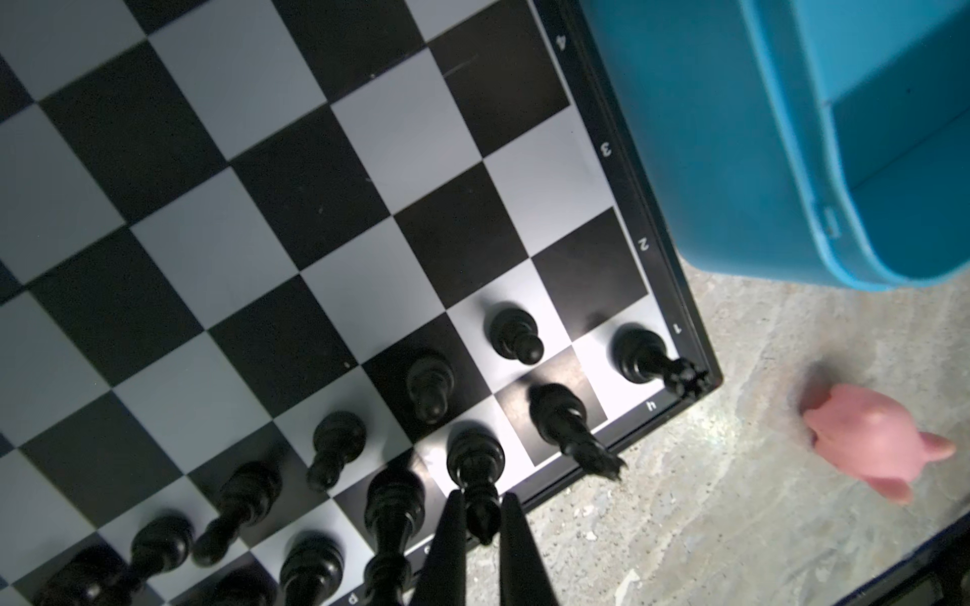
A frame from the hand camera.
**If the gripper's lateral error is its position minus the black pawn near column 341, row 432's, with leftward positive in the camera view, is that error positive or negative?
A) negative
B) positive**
A

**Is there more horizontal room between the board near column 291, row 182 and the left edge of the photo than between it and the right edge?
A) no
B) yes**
A

